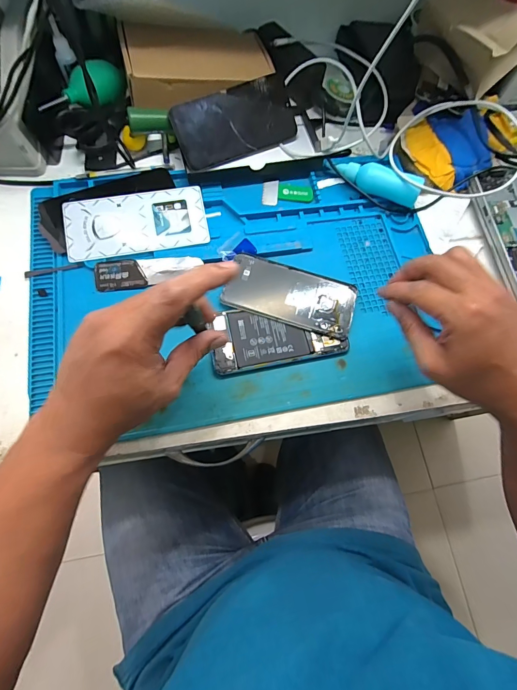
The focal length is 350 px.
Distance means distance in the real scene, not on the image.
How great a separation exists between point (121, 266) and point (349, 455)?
0.42 metres

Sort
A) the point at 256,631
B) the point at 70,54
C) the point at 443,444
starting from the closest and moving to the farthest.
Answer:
the point at 256,631 < the point at 70,54 < the point at 443,444

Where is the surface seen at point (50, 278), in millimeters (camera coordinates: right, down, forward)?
(-233, -74, 386)

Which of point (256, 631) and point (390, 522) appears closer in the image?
point (256, 631)

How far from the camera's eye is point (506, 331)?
0.25 meters

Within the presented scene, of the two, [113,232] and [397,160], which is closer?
[113,232]

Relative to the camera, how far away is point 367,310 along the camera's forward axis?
40.9 centimetres

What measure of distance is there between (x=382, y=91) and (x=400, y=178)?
14.0 centimetres

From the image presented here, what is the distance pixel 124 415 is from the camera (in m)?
0.24

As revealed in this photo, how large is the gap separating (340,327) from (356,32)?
0.48 metres

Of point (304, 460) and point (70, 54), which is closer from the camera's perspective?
point (70, 54)

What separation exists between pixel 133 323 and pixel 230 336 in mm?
159

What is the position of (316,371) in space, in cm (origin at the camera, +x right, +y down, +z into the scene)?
(6.4, 3.0, 38.0)

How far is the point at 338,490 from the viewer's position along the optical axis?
1.684 ft

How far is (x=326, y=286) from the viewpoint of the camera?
0.40m

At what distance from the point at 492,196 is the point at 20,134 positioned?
59.0cm

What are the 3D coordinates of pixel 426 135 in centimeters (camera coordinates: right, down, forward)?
(23.4, -29.2, 48.2)

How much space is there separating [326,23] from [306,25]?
0.112 ft

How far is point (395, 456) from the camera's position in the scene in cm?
114.1

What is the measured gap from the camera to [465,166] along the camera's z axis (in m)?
0.48

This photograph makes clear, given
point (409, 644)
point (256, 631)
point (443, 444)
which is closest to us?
point (409, 644)

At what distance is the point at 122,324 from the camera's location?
22.7 cm

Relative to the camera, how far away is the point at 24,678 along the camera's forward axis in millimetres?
877
